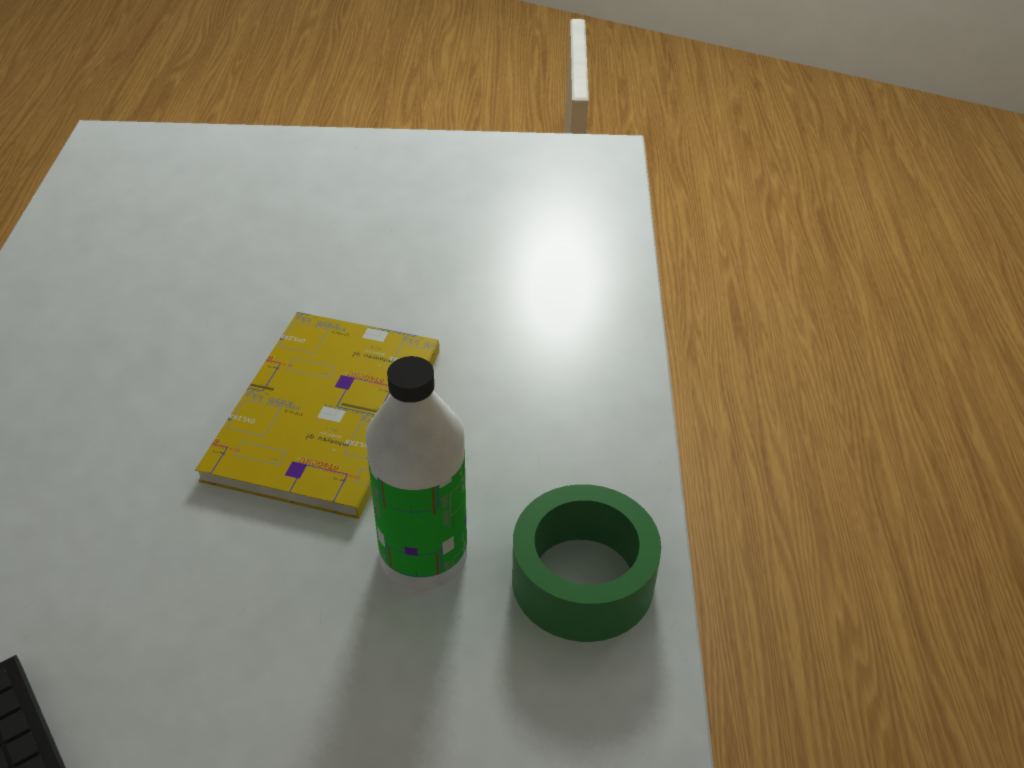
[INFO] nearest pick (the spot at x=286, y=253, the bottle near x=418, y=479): bottle near x=418, y=479
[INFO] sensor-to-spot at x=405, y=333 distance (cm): 98.1
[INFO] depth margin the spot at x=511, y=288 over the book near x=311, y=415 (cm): 14.8
